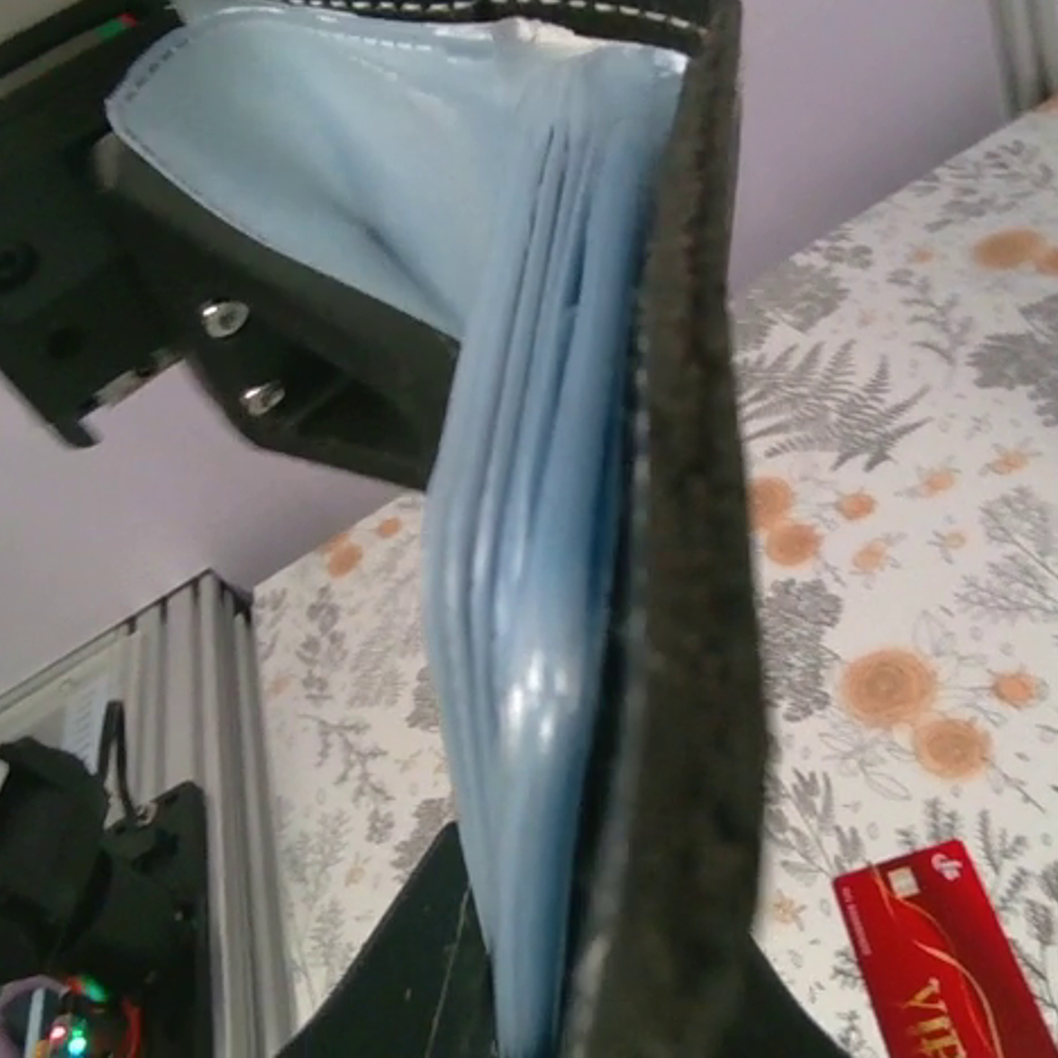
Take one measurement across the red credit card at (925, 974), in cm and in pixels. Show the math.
Actual size ≈ 5.4 cm
Opposite edges: (868, 995), (1009, 946)
Size in the image = √((1009 - 868)² + (995 - 946)²) = 149 px
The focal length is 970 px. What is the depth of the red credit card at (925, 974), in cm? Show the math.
Distance from the camera = focal length · actual size / size in the image = 970 · 5.4 / 149 = 35.2 cm
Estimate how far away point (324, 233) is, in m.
0.12
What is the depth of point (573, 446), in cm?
7.1
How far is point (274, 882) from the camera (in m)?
0.52
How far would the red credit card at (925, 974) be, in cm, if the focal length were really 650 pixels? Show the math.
Distance from the camera = focal length · actual size / size in the image = 650 · 5.4 / 149 = 23.6 cm
